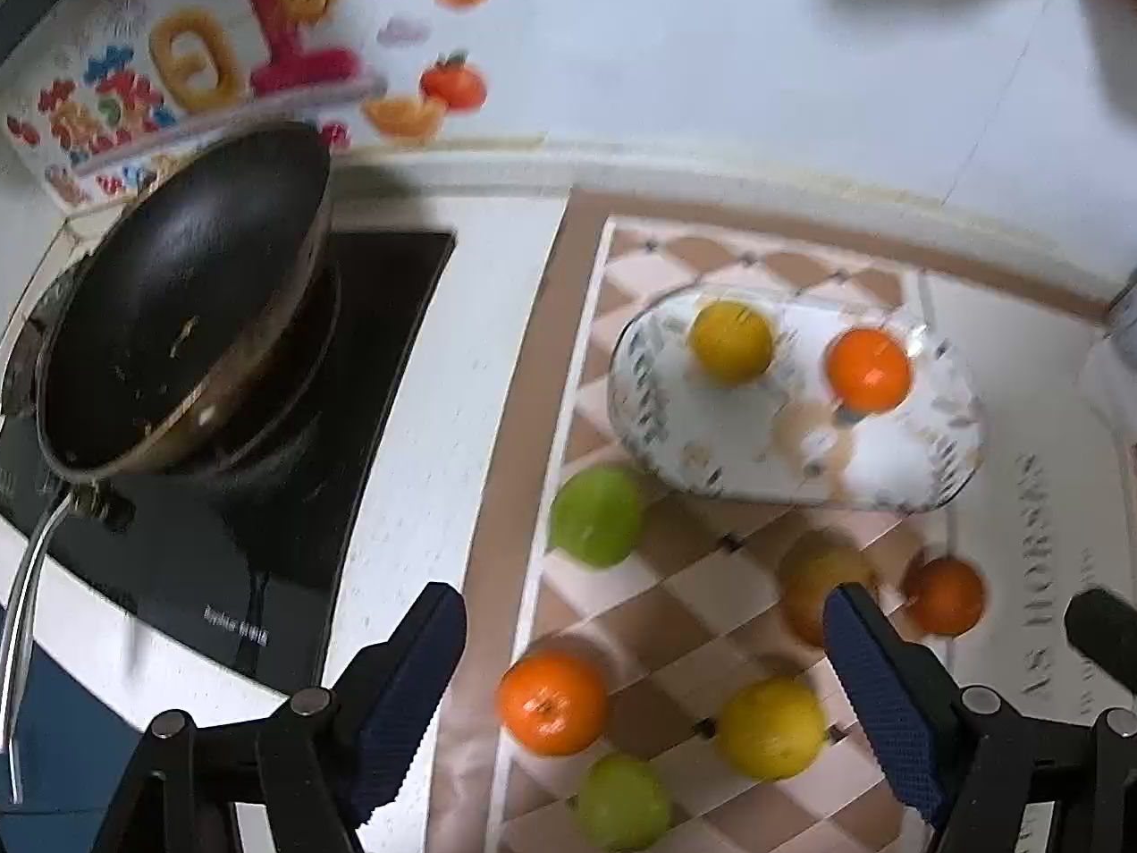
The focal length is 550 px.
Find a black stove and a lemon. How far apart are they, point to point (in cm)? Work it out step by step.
Black stove: pixel (232, 559), depth ≈ 32.6 cm
Lemon: pixel (728, 337), depth ≈ 34.9 cm
Difference across the image ≈ 40.1 cm
Depth difference = 34.9 - 32.6 = 2.3 cm
Total distance = sqrt(difference across the image^2 + depth difference^2) = sqrt(40.1^2 + 2.3^2) = 40.2 cm
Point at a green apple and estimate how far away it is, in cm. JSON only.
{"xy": [625, 809], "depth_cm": 24.4}
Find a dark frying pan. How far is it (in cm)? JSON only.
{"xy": [217, 260], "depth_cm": 35.6}
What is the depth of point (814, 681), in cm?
31.4
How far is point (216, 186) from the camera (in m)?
0.333
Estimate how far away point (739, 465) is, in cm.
36.2
